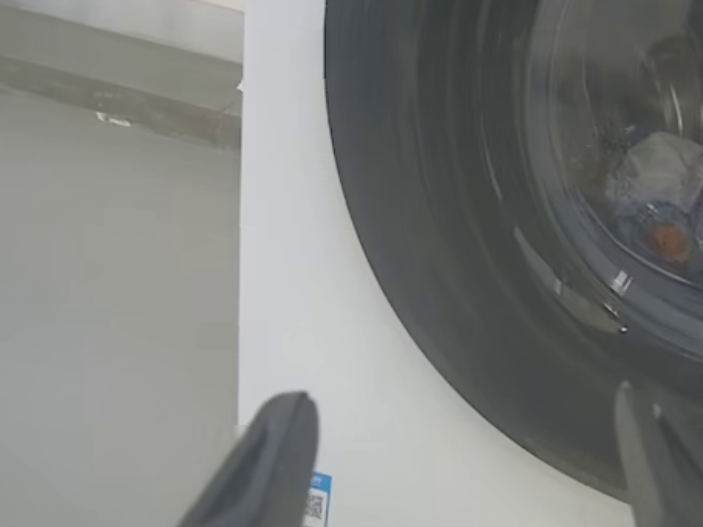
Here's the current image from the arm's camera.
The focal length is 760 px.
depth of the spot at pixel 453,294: 413 millimeters
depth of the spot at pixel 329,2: 362 millimeters
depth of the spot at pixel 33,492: 715 millimeters
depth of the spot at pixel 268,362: 528 millimeters
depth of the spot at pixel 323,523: 584 millimeters
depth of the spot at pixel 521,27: 367 millimeters
